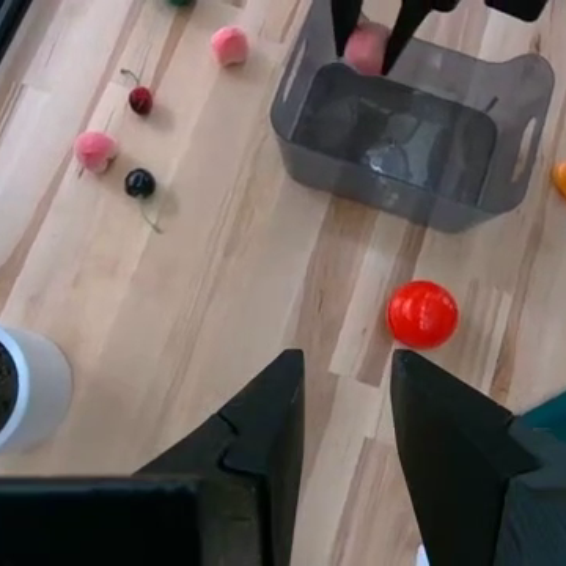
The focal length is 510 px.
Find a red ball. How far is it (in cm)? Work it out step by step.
Location: (423, 315)
Endpoints: (387, 314), (458, 314)
Size in the image = 458 - 387 = 71 px
True size ≈ 5.4 cm
Depth = focal length × true size / size in the image = 510 × 5.4 / 71 = 38.8 cm
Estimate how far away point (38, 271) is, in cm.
41.8
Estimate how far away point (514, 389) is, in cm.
42.4
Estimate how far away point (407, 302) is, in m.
0.40
